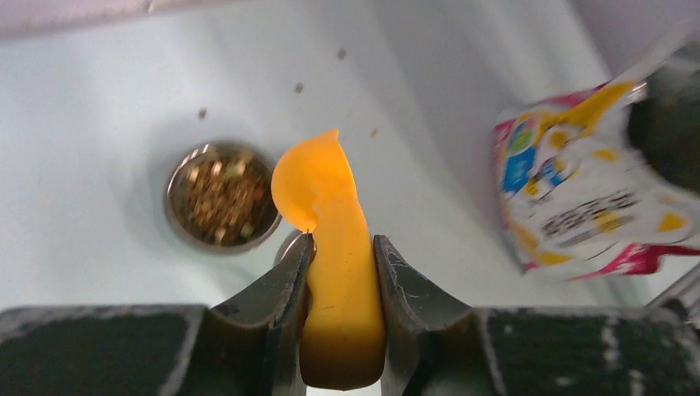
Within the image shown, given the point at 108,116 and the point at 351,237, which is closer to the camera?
the point at 351,237

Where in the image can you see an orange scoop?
(318, 186)

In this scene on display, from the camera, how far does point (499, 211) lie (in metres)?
0.56

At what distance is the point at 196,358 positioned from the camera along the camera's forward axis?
0.04 m

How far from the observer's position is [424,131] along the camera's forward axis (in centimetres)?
55.7

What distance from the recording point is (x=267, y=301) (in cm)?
8.1

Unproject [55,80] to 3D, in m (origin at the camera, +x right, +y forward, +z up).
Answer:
(-0.362, 0.428, 0.144)

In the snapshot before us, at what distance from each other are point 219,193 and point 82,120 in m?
0.19

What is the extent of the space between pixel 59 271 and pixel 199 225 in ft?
0.50

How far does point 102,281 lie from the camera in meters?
0.39

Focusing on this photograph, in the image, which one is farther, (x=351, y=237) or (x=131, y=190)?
(x=131, y=190)

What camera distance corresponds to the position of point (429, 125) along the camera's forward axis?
1.843 ft

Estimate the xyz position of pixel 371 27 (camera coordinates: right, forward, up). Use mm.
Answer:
(31, 573, 278)

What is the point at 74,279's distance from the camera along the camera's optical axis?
1.273 feet

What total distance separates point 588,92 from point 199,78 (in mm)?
507

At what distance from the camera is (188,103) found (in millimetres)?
465

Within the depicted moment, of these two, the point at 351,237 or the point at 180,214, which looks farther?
the point at 180,214

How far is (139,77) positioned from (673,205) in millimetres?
603
